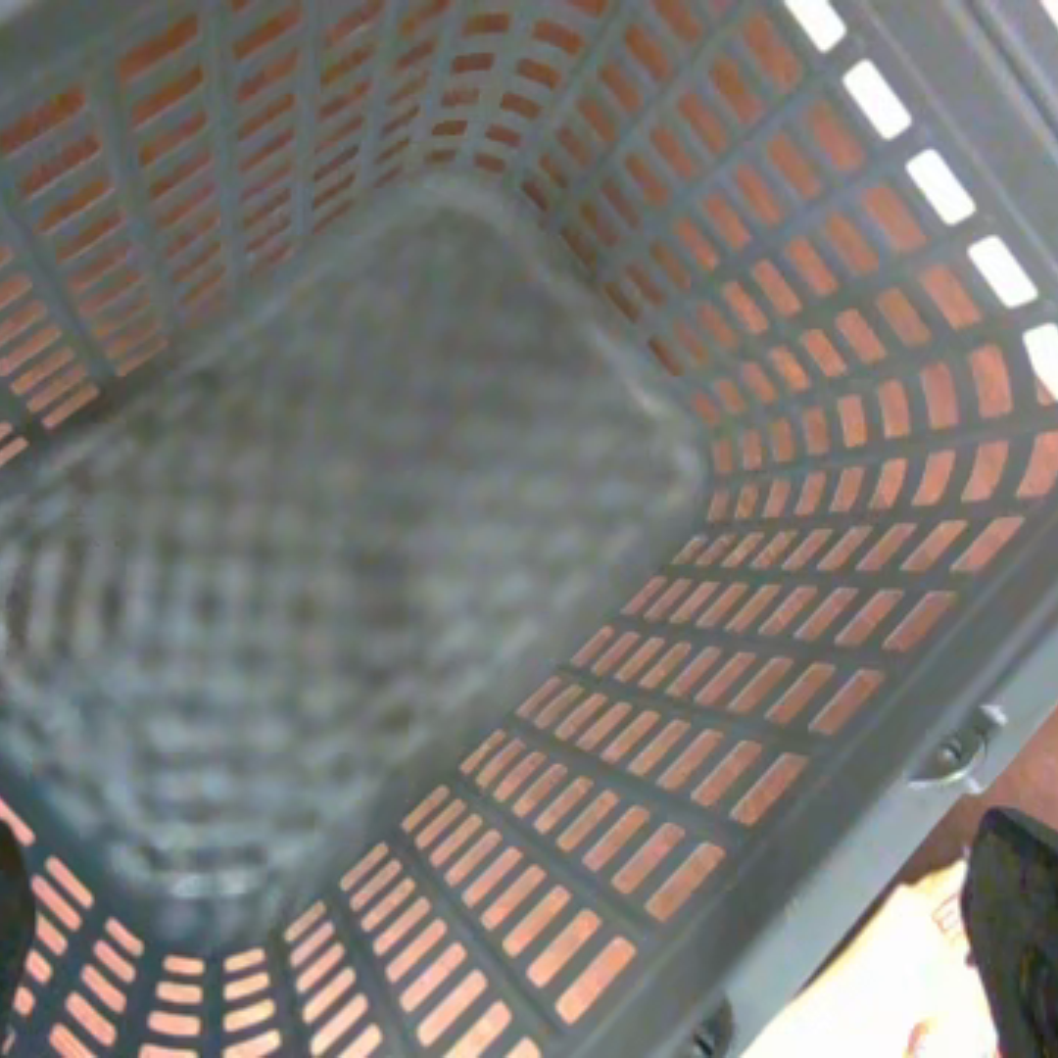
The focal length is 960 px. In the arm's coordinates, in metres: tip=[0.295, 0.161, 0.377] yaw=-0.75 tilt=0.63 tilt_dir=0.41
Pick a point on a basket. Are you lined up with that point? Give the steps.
Basket: pixel (407, 459)
Going straight down, the gripper lands at: (281, 688)
Gap right in the image ≈ 0.056 m
Gap up in the image ≈ 0.111 m
Image right, in the arm's axes = (cos(yaw), sin(yaw)) = (cos(-0.75), sin(-0.75)) = (0.732, -0.682)
Image up, in the arm's axes = (-sin(yaw), cos(yaw)) = (0.682, 0.732)
Move = gap right × image right + gap up × image up = 0.056 × (0.732, -0.682) + 0.111 × (0.682, 0.732) = (0.117, 0.043) m
Target = tip + move = (0.295, 0.161) + (0.117, 0.043) = (0.412, 0.204) m
Length of the move = √(0.117² + 0.043²) = 0.125 m
Lined up (within 0.02 m)? 0.125 ≥ 0.02, so no
